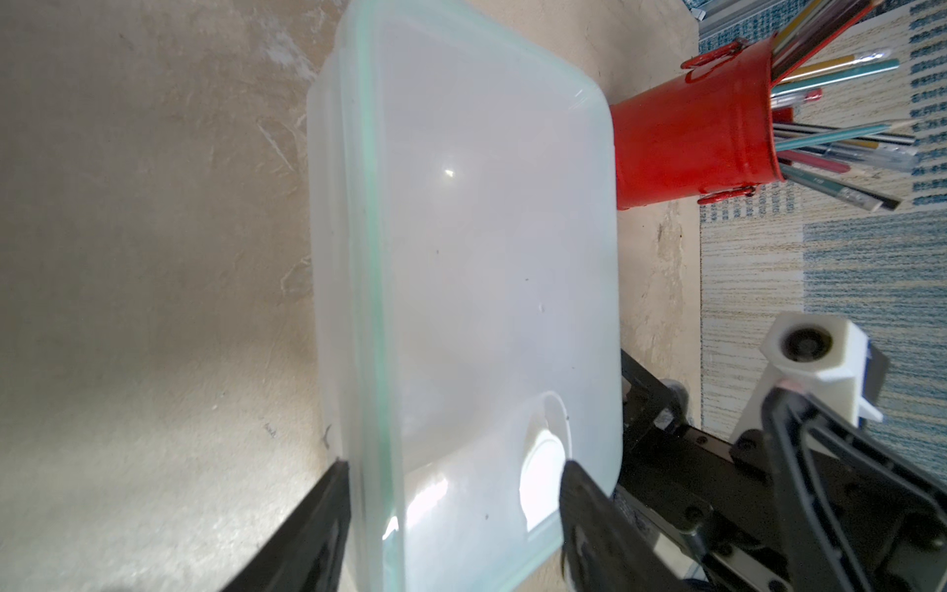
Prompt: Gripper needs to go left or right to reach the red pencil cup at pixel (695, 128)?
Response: right

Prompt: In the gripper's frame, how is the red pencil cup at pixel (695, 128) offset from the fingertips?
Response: 6.8 in to the right / 3.0 in up / 7.8 in forward

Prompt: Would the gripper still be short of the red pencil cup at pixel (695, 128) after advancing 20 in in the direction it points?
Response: no

